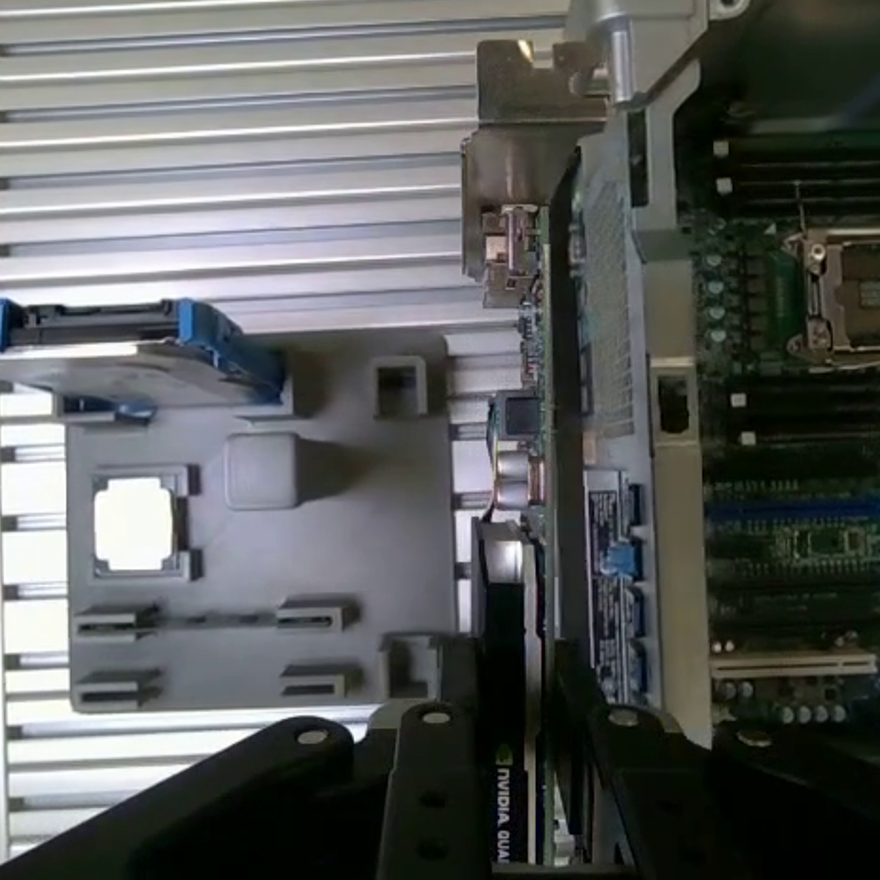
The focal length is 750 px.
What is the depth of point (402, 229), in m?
0.432
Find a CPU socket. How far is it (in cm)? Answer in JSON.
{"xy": [879, 282], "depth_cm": 40.4}
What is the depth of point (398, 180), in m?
0.433
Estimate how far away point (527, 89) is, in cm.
13.9
